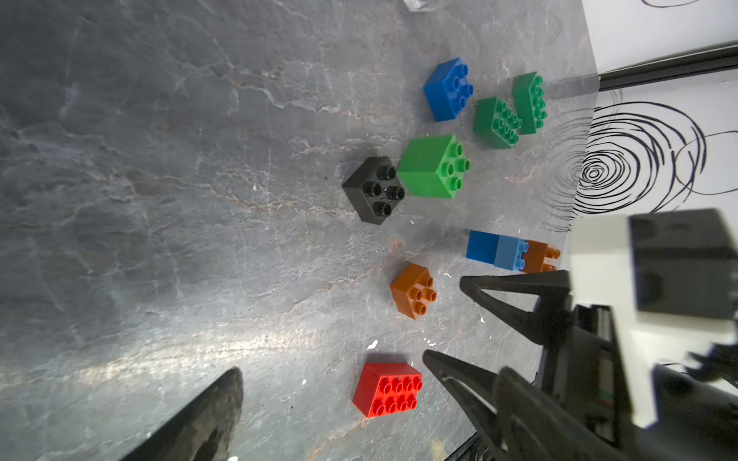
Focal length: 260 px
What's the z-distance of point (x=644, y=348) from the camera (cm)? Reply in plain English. Roughly 11.6 cm.
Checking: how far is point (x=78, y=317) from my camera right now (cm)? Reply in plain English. Approximately 10.1 cm.
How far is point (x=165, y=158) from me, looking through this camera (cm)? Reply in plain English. I'd estimate 11.1 cm.
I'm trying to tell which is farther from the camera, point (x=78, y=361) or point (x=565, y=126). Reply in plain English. Point (x=565, y=126) is the more distant one.
